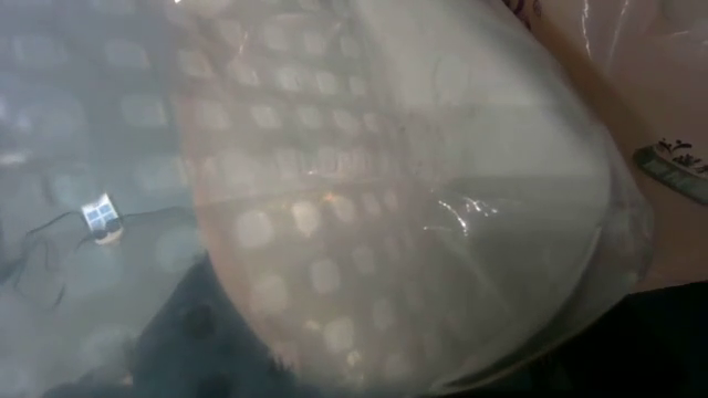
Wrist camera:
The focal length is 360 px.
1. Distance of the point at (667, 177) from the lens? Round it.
0.10 meters
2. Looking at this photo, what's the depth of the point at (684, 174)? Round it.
0.10 meters
